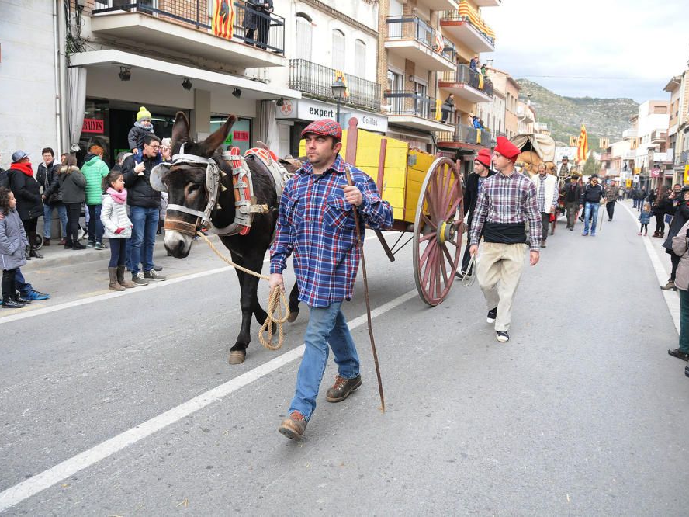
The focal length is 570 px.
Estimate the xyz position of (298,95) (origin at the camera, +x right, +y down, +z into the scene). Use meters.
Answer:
(-1.40, -4.96, 17.43)

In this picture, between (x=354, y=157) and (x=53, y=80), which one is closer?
(x=354, y=157)

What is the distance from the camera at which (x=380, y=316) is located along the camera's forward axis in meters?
6.18

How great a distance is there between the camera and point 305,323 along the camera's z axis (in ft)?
19.0

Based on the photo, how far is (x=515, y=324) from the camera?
6.13 m

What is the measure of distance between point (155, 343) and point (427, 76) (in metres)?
27.6

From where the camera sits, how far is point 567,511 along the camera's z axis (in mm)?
2731

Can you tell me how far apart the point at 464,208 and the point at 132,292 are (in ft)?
14.9

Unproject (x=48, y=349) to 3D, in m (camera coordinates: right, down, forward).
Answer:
(-2.54, 0.78, 4.99)

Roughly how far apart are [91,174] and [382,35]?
1756 centimetres

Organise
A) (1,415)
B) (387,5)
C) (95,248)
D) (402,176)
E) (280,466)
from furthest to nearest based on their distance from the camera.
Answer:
(387,5), (95,248), (402,176), (1,415), (280,466)

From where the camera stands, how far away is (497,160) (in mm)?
5619

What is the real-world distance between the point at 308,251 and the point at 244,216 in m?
1.23

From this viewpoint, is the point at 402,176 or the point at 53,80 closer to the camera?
the point at 402,176

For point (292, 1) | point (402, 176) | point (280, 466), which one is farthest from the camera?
point (292, 1)

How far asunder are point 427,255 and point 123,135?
10.6m

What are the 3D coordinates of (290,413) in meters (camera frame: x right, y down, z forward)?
(-0.31, 0.89, 3.31)

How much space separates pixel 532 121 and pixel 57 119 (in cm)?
6033

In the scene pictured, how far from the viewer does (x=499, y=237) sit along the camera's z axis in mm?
5719

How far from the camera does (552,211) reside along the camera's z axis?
13834 millimetres

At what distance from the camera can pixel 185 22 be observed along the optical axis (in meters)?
13.7

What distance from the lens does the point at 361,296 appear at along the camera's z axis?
6.85 m

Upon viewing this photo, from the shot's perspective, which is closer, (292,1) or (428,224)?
(428,224)
